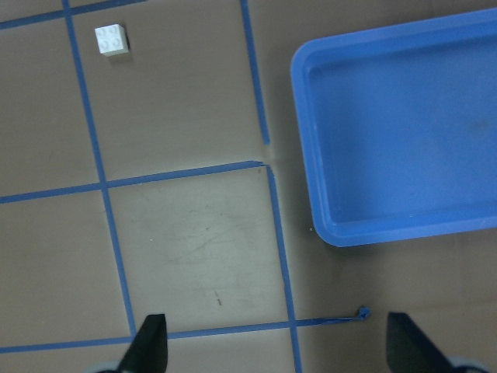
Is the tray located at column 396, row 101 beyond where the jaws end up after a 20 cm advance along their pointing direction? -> yes
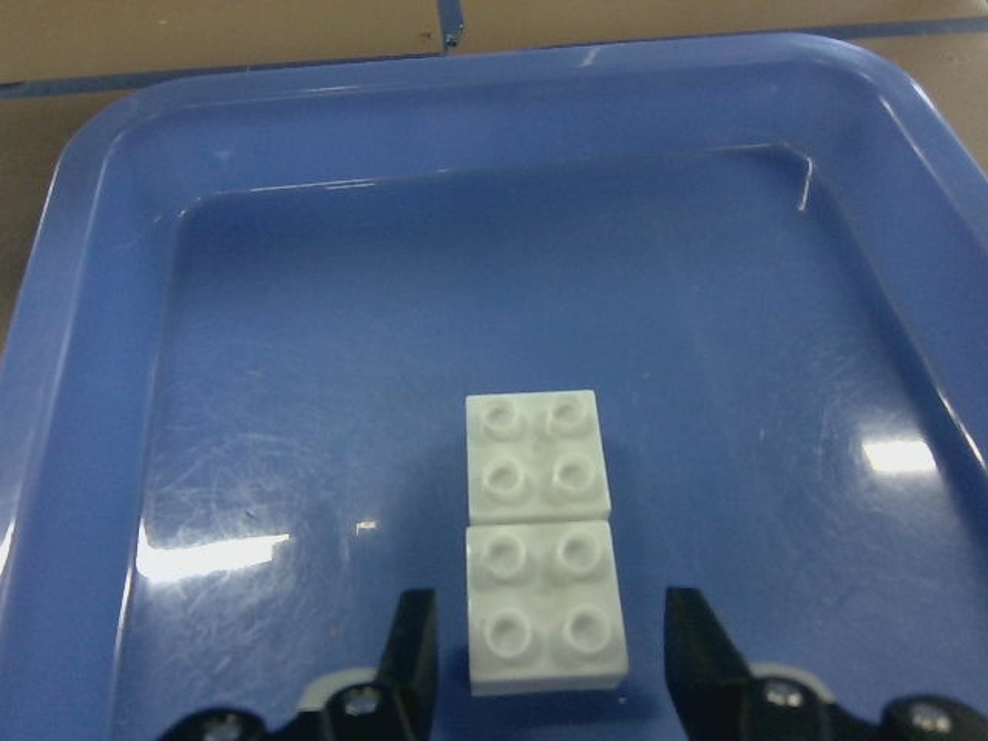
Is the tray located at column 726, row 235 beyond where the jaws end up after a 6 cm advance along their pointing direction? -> yes
